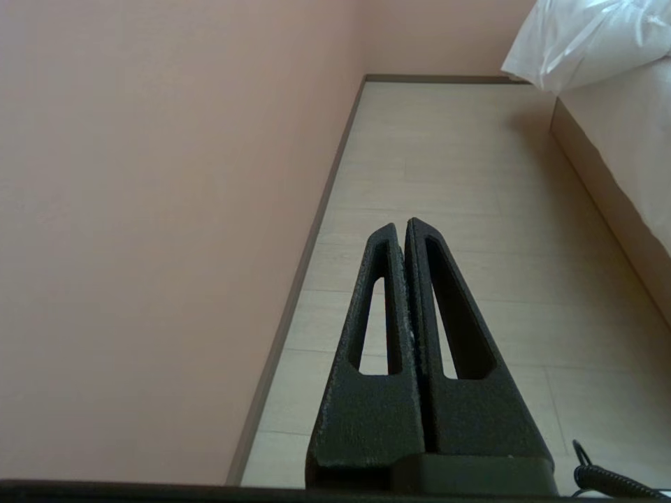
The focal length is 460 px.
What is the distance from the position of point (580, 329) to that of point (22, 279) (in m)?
1.010

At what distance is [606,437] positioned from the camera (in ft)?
2.511

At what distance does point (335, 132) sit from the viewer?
1.571 meters

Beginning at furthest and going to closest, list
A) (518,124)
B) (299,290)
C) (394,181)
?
(518,124) → (394,181) → (299,290)

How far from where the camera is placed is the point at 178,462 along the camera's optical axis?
1.854 ft

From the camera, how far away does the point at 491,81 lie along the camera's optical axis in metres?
2.353

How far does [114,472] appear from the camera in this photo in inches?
17.33

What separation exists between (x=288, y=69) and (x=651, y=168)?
72.3cm

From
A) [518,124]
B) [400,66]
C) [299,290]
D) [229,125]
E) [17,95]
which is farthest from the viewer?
[400,66]

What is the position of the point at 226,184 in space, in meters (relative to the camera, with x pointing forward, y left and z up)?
(0.670, 0.158, 0.097)

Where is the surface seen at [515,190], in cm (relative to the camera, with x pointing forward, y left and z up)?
(146.8, -59.8, 20.3)

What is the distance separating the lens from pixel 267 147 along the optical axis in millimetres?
852

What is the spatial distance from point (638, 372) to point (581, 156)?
33.48 inches

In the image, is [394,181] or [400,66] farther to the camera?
[400,66]

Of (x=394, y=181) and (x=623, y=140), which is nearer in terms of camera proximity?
(x=623, y=140)

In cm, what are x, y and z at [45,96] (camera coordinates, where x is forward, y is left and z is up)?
(33.7, 20.8, 11.1)

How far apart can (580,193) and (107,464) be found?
1473 mm

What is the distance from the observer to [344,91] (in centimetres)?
174.4

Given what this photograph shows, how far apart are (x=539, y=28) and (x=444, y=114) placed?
617 millimetres

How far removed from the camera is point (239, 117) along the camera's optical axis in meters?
0.706

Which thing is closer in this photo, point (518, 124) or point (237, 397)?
point (237, 397)

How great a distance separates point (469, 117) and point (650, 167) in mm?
1319

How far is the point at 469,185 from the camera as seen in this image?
1.508 m
